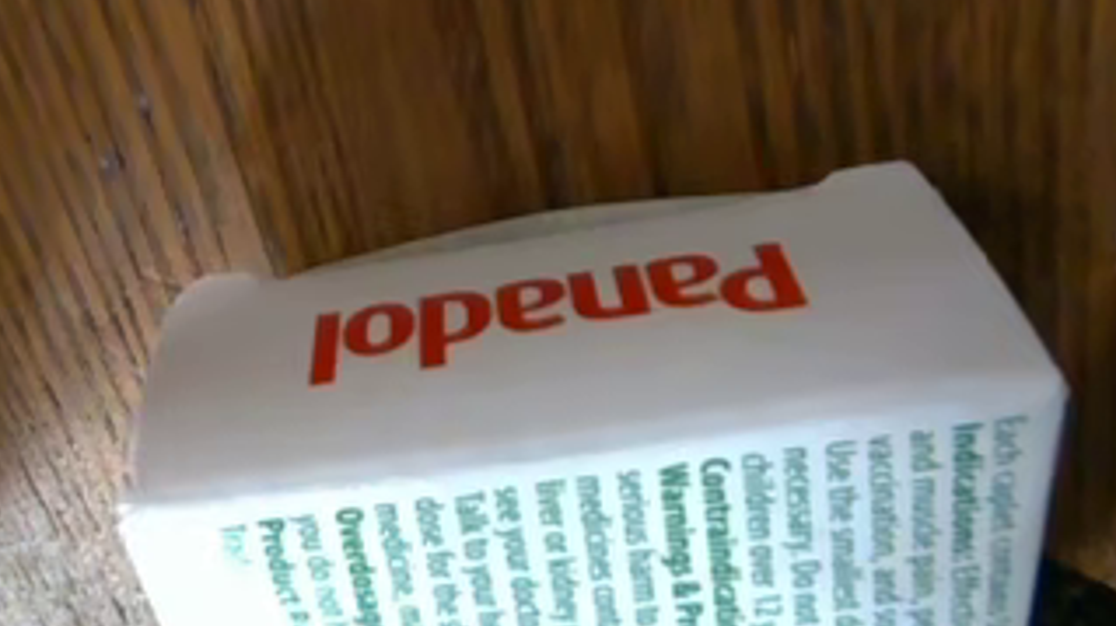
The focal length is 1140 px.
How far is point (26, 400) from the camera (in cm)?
9.4
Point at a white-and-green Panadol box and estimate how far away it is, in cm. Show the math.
Position in the image: (603, 494)
Opposite edges: (124, 501), (1047, 501)
Apparent size = 1047 - 124 = 923 px
True size ~ 4.9 cm
Depth = focal length * true size / apparent size = 1140 * 4.9 / 923 = 6.1 cm
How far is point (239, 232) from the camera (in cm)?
8.6
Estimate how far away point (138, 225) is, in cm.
8.6
